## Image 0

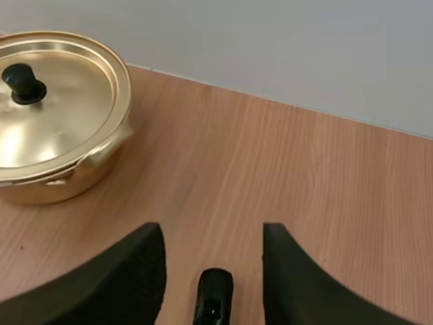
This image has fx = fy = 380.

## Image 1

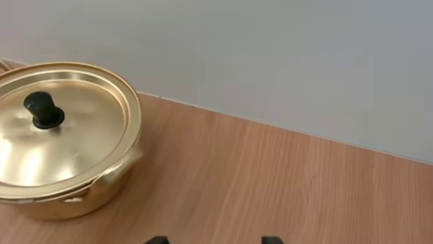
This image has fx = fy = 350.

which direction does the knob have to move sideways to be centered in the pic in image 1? Right
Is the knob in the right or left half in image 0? Left
